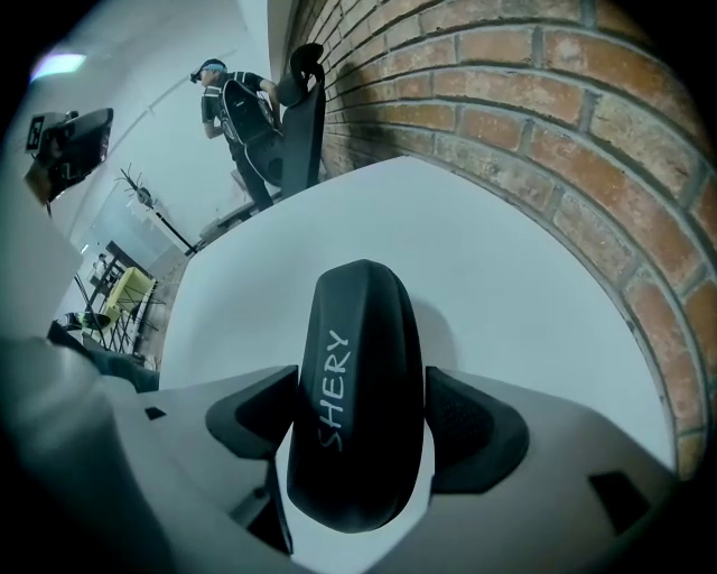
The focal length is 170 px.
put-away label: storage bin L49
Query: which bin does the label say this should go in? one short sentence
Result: it should go in bin L49.
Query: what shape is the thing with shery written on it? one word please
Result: oval
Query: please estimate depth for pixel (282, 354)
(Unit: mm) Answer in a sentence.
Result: I'd estimate 148mm.
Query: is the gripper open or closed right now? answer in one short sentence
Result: it's open, with its fingers apart on either side of an object.
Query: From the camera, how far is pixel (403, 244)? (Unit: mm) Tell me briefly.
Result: Somewhere near 191mm.
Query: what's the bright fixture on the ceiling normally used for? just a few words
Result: lighting up the room
